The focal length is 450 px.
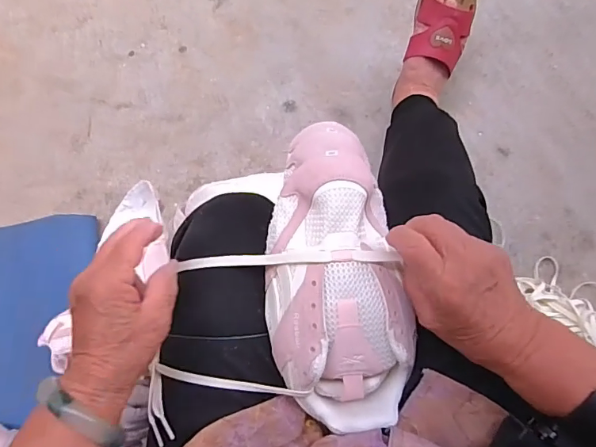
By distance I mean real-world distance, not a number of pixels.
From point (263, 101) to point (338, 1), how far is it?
9.01 inches

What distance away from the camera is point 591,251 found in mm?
754

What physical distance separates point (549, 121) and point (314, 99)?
0.41 metres

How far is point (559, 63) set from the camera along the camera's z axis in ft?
2.59

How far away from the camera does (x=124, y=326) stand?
301 mm

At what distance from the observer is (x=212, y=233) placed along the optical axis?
40.7 centimetres

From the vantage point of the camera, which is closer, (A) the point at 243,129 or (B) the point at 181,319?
(B) the point at 181,319

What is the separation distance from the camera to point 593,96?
0.78 meters

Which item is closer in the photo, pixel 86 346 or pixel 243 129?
pixel 86 346

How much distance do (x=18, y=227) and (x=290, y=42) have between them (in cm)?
59.9

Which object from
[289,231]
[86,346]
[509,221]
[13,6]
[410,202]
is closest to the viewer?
[86,346]

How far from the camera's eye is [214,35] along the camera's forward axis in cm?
82.4

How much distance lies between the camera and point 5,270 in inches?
32.58

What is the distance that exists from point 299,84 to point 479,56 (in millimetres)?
324

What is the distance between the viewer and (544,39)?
31.46 inches

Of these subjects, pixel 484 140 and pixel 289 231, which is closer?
pixel 289 231

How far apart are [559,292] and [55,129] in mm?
927

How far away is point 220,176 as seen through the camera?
80.7 cm

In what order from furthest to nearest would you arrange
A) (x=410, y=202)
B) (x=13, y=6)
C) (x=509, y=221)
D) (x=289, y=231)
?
(x=13, y=6)
(x=509, y=221)
(x=410, y=202)
(x=289, y=231)

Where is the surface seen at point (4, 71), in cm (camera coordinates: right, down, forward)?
(-55.3, -28.6, 84.9)

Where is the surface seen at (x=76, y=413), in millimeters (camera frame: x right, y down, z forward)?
(-137, 117, 280)

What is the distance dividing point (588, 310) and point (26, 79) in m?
1.06

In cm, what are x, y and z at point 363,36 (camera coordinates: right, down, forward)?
(11.9, -34.1, 81.4)
